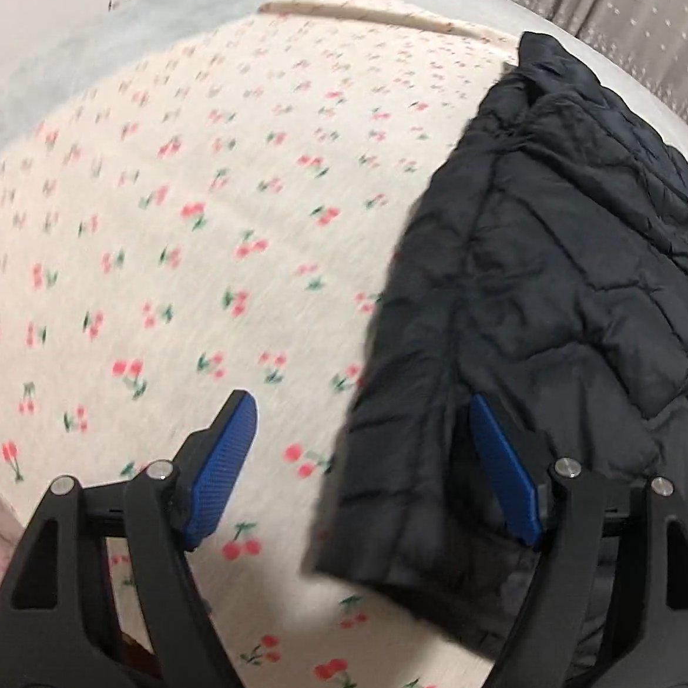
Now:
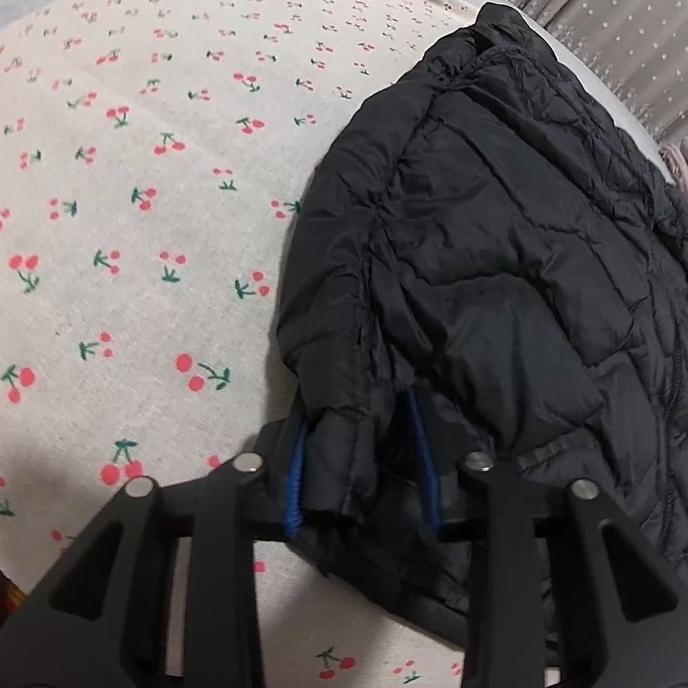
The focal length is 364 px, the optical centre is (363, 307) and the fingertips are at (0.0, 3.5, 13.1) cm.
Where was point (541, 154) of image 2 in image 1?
[599, 203]
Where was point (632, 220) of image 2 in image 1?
out of view
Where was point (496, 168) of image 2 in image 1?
[559, 236]
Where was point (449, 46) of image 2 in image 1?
[500, 96]
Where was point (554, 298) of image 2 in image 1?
[615, 360]
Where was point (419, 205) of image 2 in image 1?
[493, 282]
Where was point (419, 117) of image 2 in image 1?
[484, 189]
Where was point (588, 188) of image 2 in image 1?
[645, 230]
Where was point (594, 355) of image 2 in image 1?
[652, 407]
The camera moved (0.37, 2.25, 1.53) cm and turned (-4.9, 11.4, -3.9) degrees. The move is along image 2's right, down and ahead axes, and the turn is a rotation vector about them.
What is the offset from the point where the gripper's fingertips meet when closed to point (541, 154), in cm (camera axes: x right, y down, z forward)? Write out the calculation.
Match in image 1: (599, 203)
Lens distortion: too large to triangulate
Estimated depth ≈ 19.7 cm
Right of the camera ≈ 11.4 cm
Down from the camera ≈ -9.7 cm
Offset = (right, down, depth) - fingertips = (11.4, -9.7, 19.7) - (0.0, 3.5, 13.1) = (11.4, -13.2, 6.6) cm
Between the fingers? no
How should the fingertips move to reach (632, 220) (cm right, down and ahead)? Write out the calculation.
Match in image 1: out of view, so can't triangulate
Estimated depth ≈ 22.2 cm
Right of the camera ≈ 21.1 cm
Down from the camera ≈ -6.8 cm
Offset = (right, down, depth) - fingertips = (21.1, -6.8, 22.2) - (0.0, 3.5, 13.1) = (21.1, -10.3, 9.1) cm
Between the fingers? no
